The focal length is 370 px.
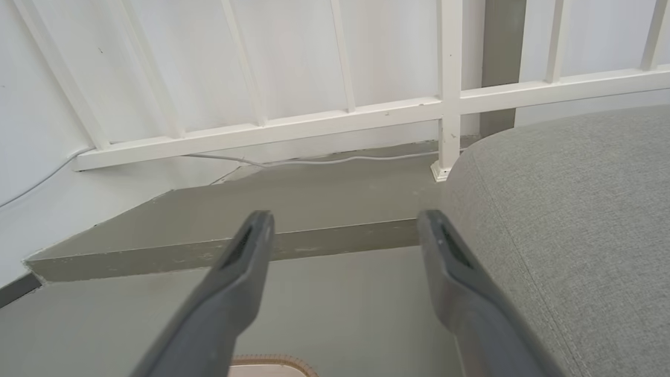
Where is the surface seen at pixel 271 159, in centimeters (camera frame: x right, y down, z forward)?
(-17.6, -8.2, 102.3)

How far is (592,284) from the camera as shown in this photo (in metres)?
0.238

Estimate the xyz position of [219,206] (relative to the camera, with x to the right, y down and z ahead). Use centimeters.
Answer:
(-27.7, 4.3, 88.2)

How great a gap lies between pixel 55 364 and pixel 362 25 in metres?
0.953

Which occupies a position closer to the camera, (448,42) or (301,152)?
(448,42)

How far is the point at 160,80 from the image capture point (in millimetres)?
750

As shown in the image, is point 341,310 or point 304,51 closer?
point 341,310

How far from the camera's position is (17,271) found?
0.816 meters

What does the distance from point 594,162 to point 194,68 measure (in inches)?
35.67

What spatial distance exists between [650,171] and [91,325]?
2.982 feet

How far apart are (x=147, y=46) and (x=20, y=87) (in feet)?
0.906

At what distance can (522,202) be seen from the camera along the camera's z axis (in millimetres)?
327

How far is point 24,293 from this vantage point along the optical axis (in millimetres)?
835

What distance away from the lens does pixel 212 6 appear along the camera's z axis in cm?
86.4

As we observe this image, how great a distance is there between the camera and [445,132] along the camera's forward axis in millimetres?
756

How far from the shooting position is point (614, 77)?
679 mm

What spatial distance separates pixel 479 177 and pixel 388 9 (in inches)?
24.52

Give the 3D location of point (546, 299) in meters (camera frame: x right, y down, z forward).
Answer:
(0.147, 0.077, 0.251)

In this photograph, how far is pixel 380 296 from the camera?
65.6cm

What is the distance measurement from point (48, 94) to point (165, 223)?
361 mm
